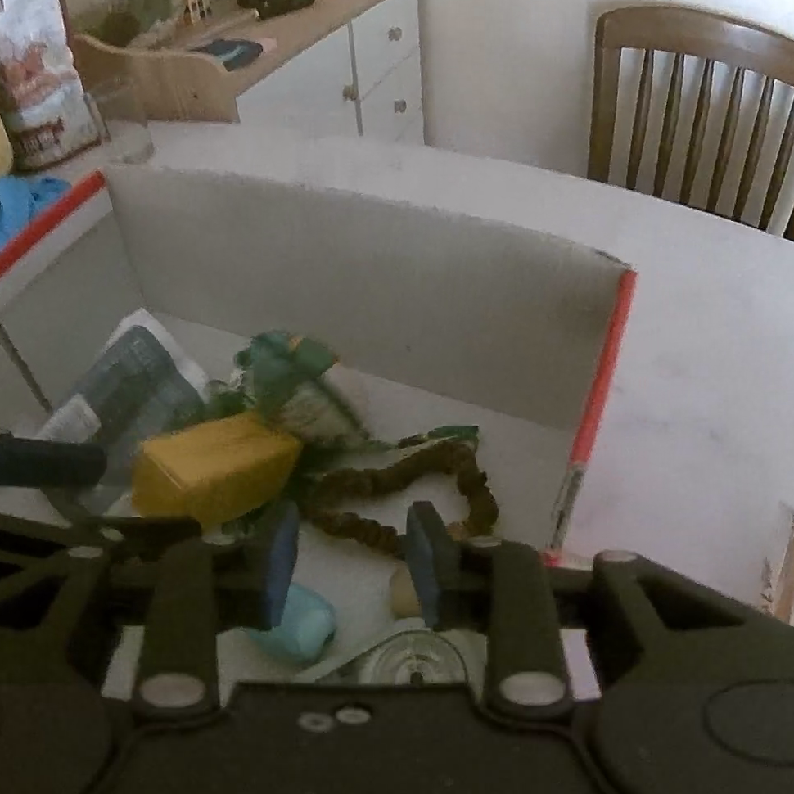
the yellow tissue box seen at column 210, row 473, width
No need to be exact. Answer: About 4 centimeters across.
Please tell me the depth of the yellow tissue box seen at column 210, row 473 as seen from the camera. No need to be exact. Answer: Roughly 22 centimeters from the viewpoint.
